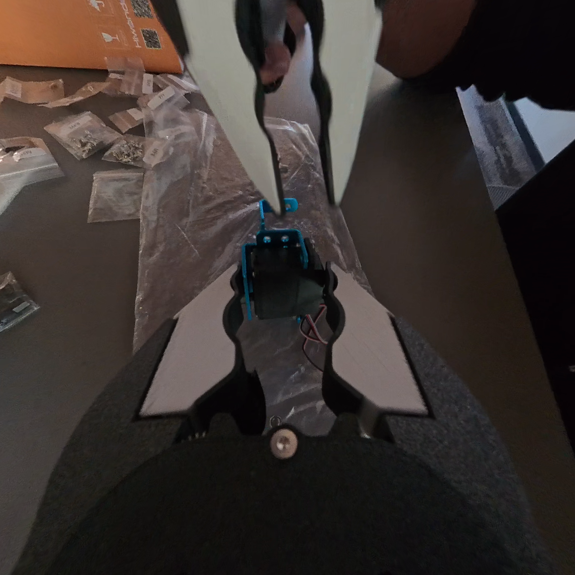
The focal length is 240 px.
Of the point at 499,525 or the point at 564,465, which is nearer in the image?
the point at 499,525

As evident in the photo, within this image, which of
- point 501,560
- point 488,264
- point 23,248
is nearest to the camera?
point 501,560

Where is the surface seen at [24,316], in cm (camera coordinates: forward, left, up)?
(16.1, 17.5, -1.9)

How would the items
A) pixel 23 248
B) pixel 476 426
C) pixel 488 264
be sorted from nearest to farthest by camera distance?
pixel 476 426 < pixel 23 248 < pixel 488 264

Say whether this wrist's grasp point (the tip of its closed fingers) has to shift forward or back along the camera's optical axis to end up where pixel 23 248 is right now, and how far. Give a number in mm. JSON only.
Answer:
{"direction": "forward", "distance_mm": 29}

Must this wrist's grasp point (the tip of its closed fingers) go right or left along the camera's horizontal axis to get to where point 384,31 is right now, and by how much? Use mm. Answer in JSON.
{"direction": "right", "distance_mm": 100}

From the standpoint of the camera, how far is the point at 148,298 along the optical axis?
0.17 meters

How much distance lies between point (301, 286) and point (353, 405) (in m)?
0.07

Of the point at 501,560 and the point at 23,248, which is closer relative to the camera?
the point at 501,560

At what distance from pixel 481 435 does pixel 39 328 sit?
0.23 meters

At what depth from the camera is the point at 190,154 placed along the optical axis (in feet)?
0.78

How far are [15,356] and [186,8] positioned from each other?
20.6cm

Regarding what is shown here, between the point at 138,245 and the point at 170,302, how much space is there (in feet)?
0.19

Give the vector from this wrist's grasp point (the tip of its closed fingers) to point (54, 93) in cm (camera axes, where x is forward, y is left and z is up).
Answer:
(10.3, 24.7, 19.1)

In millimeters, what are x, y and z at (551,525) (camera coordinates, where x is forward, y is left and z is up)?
(142, -155, -139)

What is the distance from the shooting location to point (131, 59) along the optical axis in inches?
10.71

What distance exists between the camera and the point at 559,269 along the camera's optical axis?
0.18 meters

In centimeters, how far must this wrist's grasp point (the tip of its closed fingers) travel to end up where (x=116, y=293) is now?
12.7

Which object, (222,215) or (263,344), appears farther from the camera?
(222,215)

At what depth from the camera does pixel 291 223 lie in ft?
0.71

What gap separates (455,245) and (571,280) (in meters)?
0.08

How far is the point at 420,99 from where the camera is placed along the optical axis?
12.74 inches

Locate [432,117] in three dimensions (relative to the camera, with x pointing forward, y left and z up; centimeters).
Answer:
(30.9, -18.6, 21.8)

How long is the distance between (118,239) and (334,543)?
22.3cm

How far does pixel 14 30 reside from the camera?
244 millimetres

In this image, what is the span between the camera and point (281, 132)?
266 millimetres

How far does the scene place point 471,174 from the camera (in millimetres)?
269
